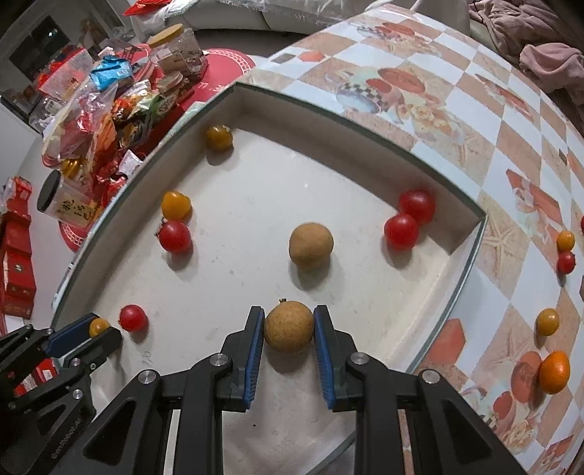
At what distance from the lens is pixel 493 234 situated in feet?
0.442

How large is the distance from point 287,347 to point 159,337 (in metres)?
0.095

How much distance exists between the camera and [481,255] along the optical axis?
13.2 centimetres

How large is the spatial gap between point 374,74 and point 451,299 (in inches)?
8.84

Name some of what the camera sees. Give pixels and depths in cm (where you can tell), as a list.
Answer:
- tablecloth (488, 124)
- orange (554, 372)
- brown longan (289, 328): 10.6 cm

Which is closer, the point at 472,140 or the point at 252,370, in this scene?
the point at 252,370

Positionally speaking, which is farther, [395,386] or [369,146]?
[369,146]

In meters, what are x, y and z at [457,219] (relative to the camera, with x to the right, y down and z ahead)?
(0.105, -0.013, 0.127)

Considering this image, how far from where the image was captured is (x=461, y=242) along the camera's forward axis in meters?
0.125

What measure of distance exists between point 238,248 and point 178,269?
46 millimetres

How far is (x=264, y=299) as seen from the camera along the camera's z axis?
138mm

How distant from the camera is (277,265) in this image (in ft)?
0.474

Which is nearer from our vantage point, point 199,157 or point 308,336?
point 308,336

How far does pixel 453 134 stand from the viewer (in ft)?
0.541

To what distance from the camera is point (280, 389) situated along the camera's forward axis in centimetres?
11.9

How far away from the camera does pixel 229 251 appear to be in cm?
15.1

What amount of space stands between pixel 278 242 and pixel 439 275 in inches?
4.17

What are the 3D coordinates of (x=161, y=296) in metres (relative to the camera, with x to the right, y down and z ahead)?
(-0.091, 0.040, 0.146)
